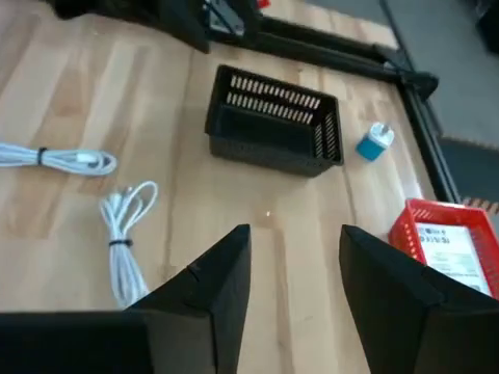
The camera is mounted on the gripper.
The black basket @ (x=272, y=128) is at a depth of 0.44 m.
